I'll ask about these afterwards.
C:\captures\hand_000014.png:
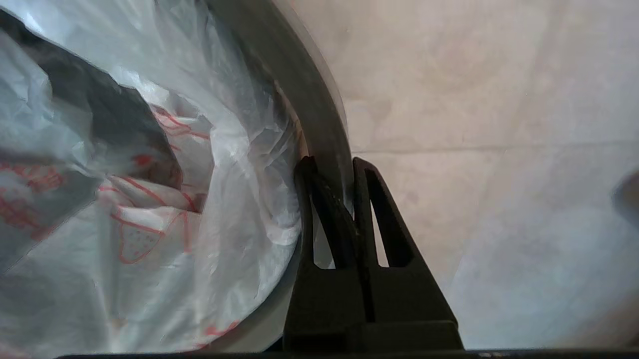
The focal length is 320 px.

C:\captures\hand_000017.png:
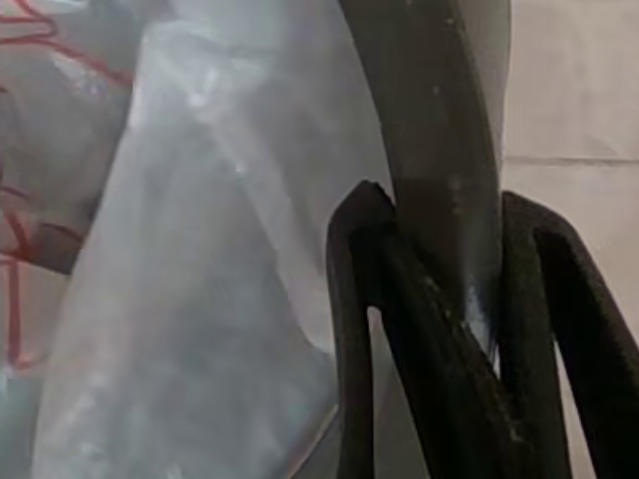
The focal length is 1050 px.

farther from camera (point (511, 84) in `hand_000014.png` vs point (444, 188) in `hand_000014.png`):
point (444, 188) in `hand_000014.png`
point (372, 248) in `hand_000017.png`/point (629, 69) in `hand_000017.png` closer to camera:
point (372, 248) in `hand_000017.png`
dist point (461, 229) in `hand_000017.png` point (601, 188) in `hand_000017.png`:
36.1 cm
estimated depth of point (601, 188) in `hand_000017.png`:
46.0 cm
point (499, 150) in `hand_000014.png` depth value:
44.5 cm
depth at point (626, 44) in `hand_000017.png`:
42.1 cm
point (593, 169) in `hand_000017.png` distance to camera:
45.5 cm
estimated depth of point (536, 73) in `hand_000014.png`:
37.8 cm
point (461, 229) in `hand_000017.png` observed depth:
11.8 cm
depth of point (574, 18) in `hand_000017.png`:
41.7 cm
